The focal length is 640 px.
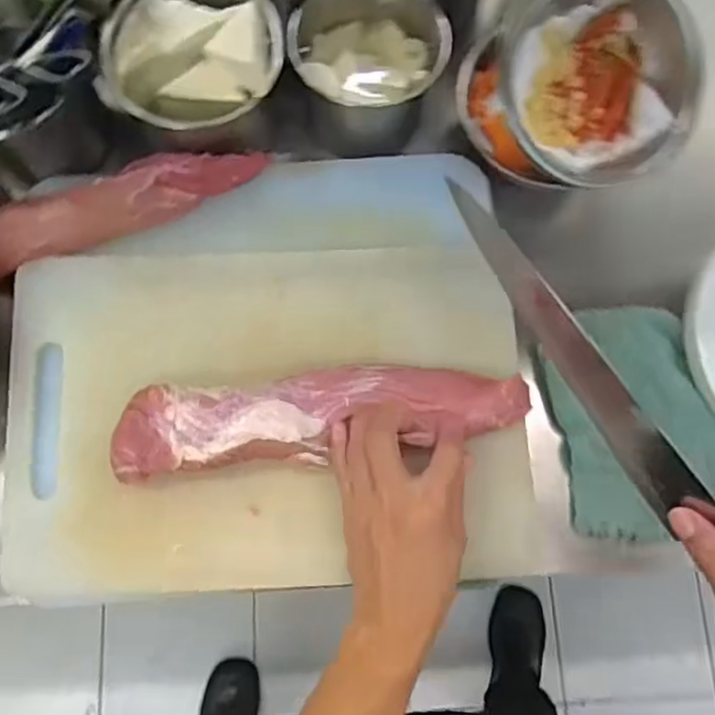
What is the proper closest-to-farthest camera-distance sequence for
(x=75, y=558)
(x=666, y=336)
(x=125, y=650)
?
1. (x=75, y=558)
2. (x=666, y=336)
3. (x=125, y=650)

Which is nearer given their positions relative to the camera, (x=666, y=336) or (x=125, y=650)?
(x=666, y=336)

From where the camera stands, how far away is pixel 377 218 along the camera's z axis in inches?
20.49

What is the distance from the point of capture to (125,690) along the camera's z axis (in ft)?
4.131

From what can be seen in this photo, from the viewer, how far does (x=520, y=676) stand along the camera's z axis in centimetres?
122.5

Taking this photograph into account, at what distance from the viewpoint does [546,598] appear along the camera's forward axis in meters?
1.316

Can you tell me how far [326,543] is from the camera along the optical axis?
512 mm

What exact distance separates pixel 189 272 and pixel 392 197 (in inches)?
6.81

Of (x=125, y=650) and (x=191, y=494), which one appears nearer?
(x=191, y=494)

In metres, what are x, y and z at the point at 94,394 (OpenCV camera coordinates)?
(-0.204, 0.029, 0.490)

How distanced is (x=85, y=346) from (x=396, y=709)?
0.342 m

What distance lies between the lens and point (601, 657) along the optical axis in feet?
4.532

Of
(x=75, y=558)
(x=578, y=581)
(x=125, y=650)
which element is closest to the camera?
(x=75, y=558)

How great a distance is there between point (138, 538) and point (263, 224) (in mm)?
263

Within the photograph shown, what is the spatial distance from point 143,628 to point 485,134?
3.922ft

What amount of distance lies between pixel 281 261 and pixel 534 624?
41.13 inches

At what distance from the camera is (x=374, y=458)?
428 mm

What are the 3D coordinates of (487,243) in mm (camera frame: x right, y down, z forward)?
(86, -76, 435)

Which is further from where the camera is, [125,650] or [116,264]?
[125,650]

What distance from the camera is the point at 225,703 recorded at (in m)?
1.214

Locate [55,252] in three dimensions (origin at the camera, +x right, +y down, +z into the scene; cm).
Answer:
(-24.7, -8.6, 51.8)

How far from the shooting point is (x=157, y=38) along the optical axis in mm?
500

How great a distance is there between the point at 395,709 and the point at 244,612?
1.095 metres
